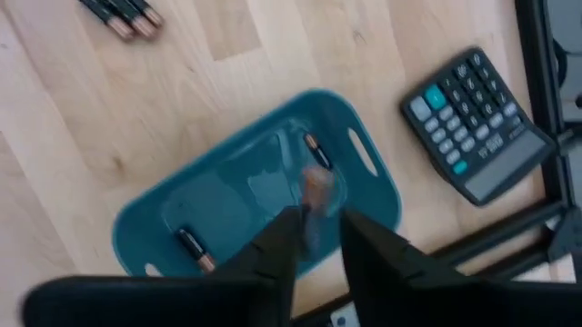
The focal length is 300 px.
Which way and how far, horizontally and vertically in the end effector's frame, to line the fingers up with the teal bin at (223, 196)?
left by 0.08 meters, down by 0.08 meters
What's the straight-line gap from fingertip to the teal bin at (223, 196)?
0.20 meters
